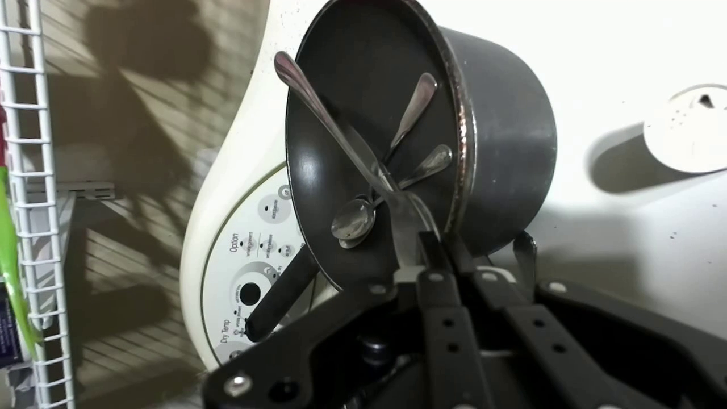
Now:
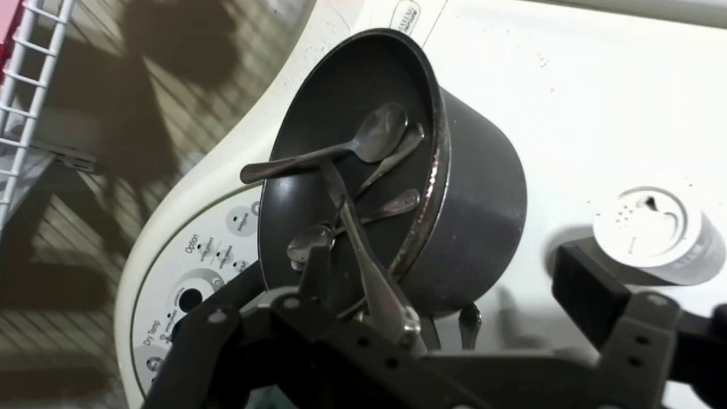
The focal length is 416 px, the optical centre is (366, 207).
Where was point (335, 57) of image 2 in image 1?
[320, 24]
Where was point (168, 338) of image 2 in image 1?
[241, 332]
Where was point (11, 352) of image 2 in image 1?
[106, 375]
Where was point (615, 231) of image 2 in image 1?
[670, 139]
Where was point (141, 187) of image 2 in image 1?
[163, 198]
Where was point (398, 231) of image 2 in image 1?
[438, 190]
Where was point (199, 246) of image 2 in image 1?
[241, 243]
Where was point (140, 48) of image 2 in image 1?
[114, 62]
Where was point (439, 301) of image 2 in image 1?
[493, 241]
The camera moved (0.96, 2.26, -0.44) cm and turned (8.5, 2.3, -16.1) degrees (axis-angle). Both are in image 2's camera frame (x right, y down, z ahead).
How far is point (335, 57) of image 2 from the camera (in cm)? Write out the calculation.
Match in image 1: (320, 24)
Lens distortion: small
Without the rotation = (320, 24) rotated by (-8.5, -2.3, 16.1) degrees = (348, 85)
Shift in y = 85 - 57 = 28 px
Pixels from centre = 85 - 207 = -122 px
Depth = (focal length * move down - pixels from centre * move ahead) / shift = (416 * 2.26 - (-122) * (-0.44)) / 28 = (940.16 - 53.68) / 28 = 886.48 / 28 = 31.7 cm
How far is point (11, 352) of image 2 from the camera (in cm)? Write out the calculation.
Match in image 1: (106, 375)
Lens distortion: small
Without the rotation = (106, 375) rotated by (-8.5, -2.3, 16.1) degrees = (16, 366)
Shift in y = 366 - 352 = 14 px
Pixels from centre = 366 - 207 = 159 px
Depth = (focal length * move down - pixels from centre * move ahead) / shift = (416 * 2.26 - 159 * (-0.44)) / 14 = (940.16 - (-69.96)) / 14 = 1010.12 / 14 = 72.2 cm
